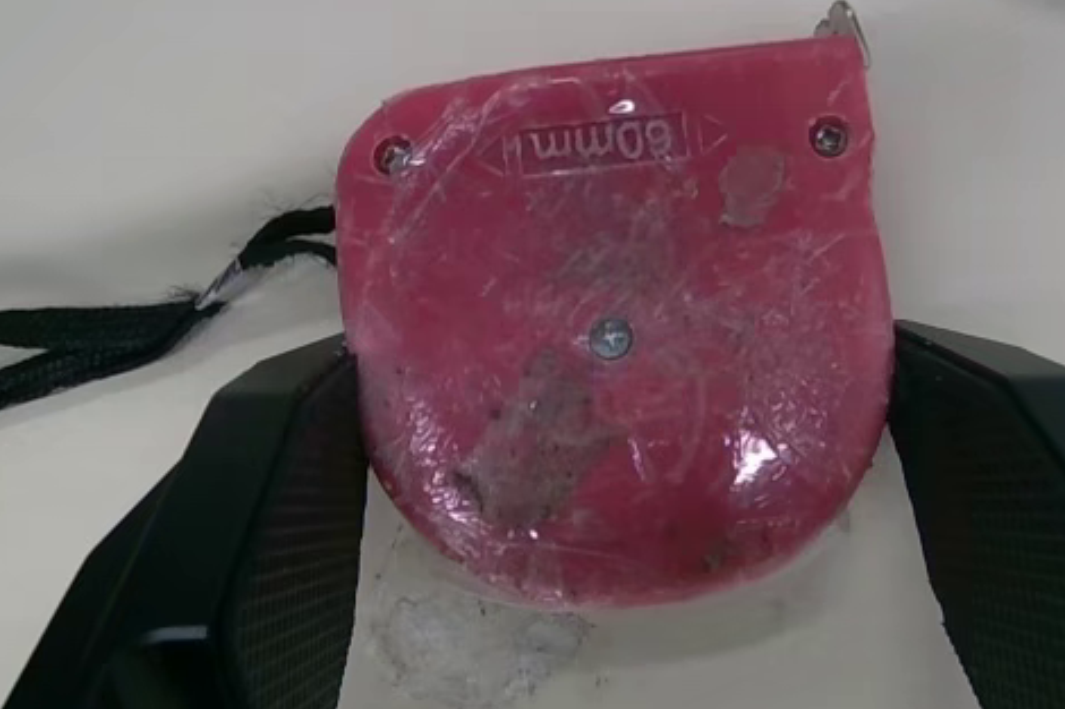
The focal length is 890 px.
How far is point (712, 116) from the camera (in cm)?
9.1
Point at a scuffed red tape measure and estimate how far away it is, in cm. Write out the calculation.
Position in the image: (615, 300)
Opposite edges: (590, 64), (648, 600)
Span in the image = sqrt((648 - 590)^2 + (600 - 64)^2) = 539 px
Real span: about 5.4 cm
Depth = focal length * real span / span in the image = 890 * 5.4 / 539 = 8.9 cm
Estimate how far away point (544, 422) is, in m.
0.088
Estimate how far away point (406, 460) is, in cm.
8.9
